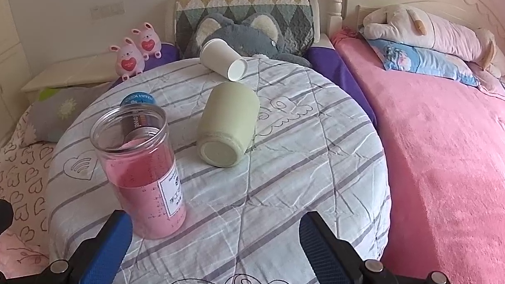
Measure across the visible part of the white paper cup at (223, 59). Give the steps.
Real span ≈ 6.3 cm
Endpoints: (215, 72), (232, 47)
Span in pixels = √((232 - 215)² + (72 - 47)²) = 30 px
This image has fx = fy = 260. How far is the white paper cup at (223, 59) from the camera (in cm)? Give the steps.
Distance = focal length × real span / span in pixels = 260 × 6.3 / 30 = 54.6 cm
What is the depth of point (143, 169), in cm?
20.4
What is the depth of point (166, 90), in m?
0.512
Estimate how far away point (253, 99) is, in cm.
35.5
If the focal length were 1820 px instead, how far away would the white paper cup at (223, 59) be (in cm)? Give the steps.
Distance = focal length × real span / span in pixels = 1820 × 6.3 / 30 = 382.2 cm
